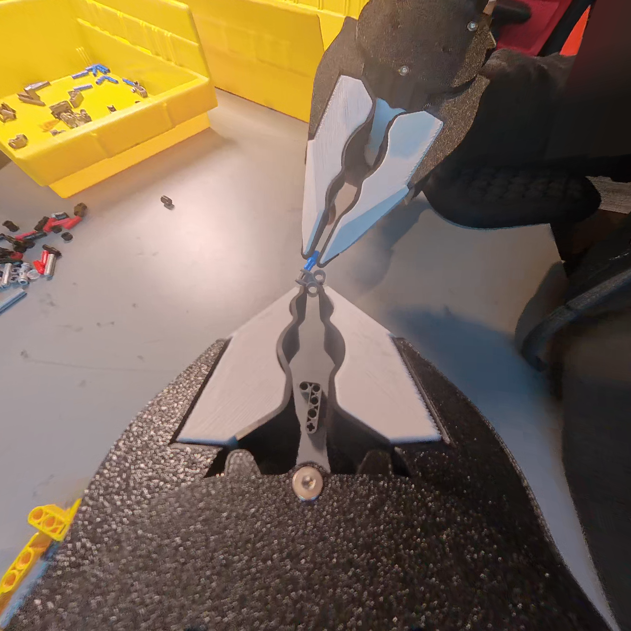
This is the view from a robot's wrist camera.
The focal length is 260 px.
Along the camera's viewing axis, the point at (273, 17) is 0.269 m out.
The photo places the point at (435, 143) at a depth of 0.146 m.
The vector from the point at (483, 261) to the point at (273, 17) has a length of 0.321 m.
From the lens, the point at (601, 486) is about 0.142 m away.
The distance separating the point at (435, 143) and the point at (296, 99) is roughly 0.267 m.
Measured point to point, the point at (601, 486) and the point at (393, 111) are 0.244 m apart.
